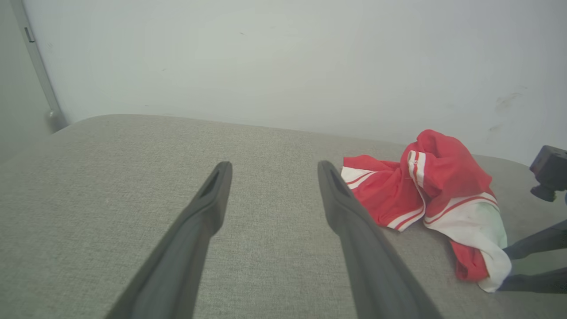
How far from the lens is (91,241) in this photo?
7.63 inches

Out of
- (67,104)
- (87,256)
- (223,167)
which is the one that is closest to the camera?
(223,167)

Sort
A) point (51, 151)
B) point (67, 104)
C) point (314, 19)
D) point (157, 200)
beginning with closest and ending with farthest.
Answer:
point (157, 200) < point (51, 151) < point (314, 19) < point (67, 104)

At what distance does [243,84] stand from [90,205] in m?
0.46

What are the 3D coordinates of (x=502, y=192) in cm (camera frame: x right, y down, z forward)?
(39.1, 7.0, 36.3)

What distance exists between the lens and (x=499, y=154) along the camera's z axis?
74.7 centimetres

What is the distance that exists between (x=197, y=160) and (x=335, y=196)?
10.76 inches

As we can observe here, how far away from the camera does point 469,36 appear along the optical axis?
0.55 metres

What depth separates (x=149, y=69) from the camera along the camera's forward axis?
0.58 meters

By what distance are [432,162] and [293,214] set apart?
0.17m

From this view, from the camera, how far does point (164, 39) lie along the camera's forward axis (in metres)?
0.54

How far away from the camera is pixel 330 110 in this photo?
64.8cm

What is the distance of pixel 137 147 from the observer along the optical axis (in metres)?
0.33

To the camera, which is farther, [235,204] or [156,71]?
[156,71]

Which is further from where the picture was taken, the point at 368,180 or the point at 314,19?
the point at 314,19

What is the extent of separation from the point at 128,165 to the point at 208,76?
0.38 m

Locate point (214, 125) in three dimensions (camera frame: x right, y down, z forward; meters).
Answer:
(-0.137, -0.058, 0.443)

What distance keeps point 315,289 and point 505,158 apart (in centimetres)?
98.6

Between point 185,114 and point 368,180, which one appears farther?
point 185,114

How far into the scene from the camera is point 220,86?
60.5 centimetres

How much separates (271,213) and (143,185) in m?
0.16

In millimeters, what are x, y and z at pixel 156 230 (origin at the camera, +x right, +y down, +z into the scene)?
(-124, 76, 212)

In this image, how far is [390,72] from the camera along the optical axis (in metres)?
0.59
